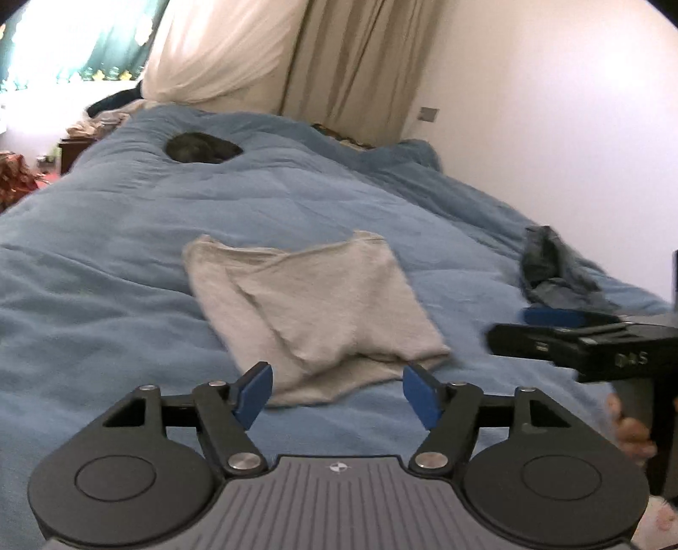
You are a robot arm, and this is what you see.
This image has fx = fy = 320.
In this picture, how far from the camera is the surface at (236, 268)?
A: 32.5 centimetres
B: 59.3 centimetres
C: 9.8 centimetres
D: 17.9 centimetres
A: 32.5 centimetres
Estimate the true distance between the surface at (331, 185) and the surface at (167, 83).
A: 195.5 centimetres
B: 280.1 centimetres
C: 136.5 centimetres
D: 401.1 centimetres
C: 136.5 centimetres
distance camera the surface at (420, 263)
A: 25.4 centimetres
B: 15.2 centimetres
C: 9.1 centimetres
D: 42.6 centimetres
D: 42.6 centimetres
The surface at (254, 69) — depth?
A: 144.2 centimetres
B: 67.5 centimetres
A: 144.2 centimetres
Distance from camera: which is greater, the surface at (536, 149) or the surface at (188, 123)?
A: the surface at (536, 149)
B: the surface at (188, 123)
B: the surface at (188, 123)
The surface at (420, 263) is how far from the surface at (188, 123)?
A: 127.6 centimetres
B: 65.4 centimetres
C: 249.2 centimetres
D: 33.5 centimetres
A: 127.6 centimetres
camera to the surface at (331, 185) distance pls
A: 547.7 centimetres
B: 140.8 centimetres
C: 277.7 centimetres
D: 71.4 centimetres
D: 71.4 centimetres
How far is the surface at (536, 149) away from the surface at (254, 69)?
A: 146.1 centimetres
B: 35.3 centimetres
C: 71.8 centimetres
A: 146.1 centimetres
